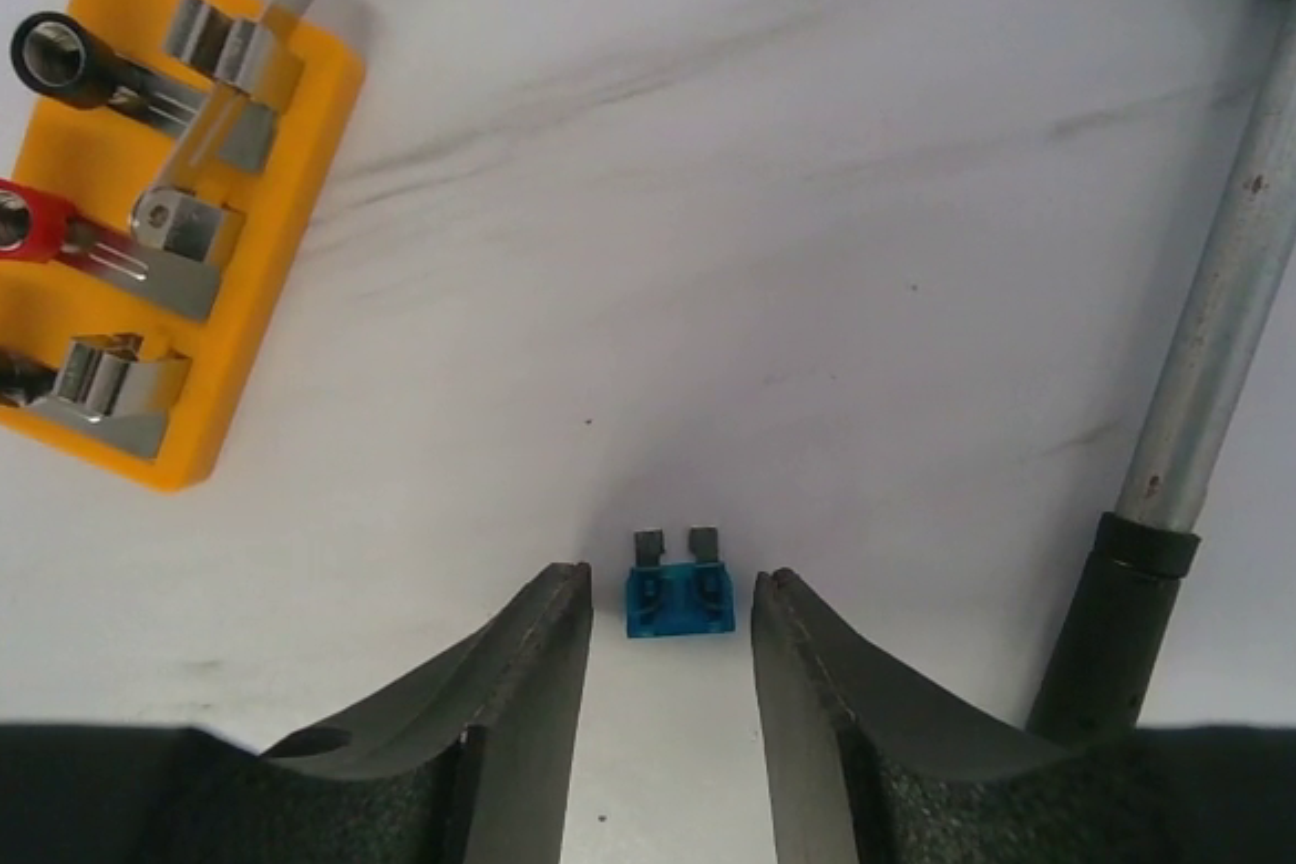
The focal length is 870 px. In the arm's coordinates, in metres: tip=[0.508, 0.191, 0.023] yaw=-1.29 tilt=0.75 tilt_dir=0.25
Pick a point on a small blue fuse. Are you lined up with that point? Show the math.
Small blue fuse: at (672, 597)
Where the gripper would land if lowered vertically: (653, 580)
Gap right in the image ≈ 0.003 m
Gap up in the image ≈ -0.003 m
Image right, in the arm's axes = (cos(yaw), sin(yaw)) = (cos(-1.29), sin(-1.29)) = (0.277, -0.961)
Image up, in the arm's axes = (-sin(yaw), cos(yaw)) = (0.961, 0.277)
Move = gap right · image right + gap up · image up = 0.003 · (0.277, -0.961) + (-0.003) · (0.961, 0.277) = (-0.002, -0.004) m
Goal = tip + move = (0.508, 0.191) + (-0.002, -0.004) = (0.506, 0.187) m
Length of the move = √((-0.002)² + (-0.004)²) = 0.004 m
Lined up (within 0.02 m)? 0.004 < 0.02, so yes
